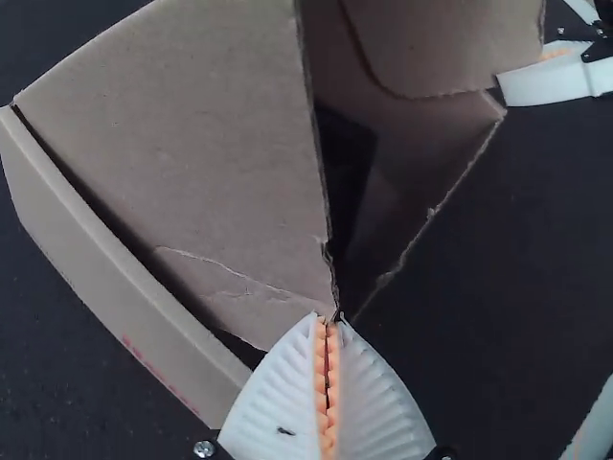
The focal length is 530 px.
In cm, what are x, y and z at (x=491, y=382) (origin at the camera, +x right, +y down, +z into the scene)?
(8.6, 7.6, 26.2)

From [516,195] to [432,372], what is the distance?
5.79 inches

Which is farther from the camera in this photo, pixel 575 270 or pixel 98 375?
pixel 575 270

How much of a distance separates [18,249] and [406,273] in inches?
7.89

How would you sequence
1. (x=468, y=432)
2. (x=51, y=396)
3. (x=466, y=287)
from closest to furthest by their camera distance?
(x=51, y=396) → (x=468, y=432) → (x=466, y=287)

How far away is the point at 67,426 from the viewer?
183mm

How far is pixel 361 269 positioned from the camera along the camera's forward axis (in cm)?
26.7

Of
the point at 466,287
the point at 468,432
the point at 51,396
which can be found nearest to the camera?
the point at 51,396

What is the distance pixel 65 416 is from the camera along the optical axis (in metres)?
0.185

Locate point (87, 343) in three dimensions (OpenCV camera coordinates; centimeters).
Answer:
(-10.6, 4.5, 20.4)

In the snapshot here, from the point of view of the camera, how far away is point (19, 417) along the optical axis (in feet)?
0.576

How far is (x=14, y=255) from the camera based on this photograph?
209 mm

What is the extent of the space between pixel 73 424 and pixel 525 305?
253 mm

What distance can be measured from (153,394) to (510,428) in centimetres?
18.2

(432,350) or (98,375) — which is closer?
(98,375)

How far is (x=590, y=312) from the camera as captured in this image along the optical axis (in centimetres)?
31.1

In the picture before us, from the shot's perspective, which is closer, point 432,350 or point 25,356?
point 25,356

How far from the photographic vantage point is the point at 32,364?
189mm

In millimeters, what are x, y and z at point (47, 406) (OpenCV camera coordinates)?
(-121, 71, 184)

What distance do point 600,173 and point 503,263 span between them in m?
0.166

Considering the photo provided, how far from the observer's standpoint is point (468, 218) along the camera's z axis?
31.0cm

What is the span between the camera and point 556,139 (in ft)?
1.272

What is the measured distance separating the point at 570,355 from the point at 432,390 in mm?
106
